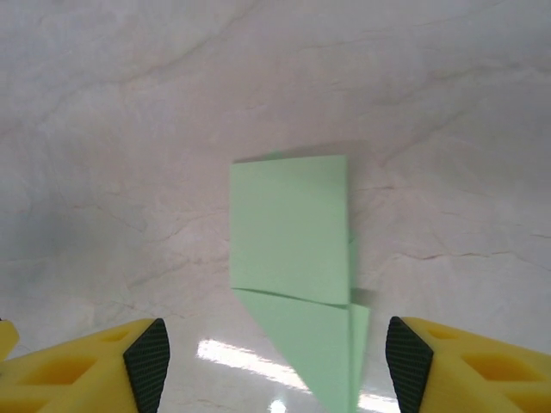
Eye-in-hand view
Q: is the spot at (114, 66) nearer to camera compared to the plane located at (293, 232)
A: no
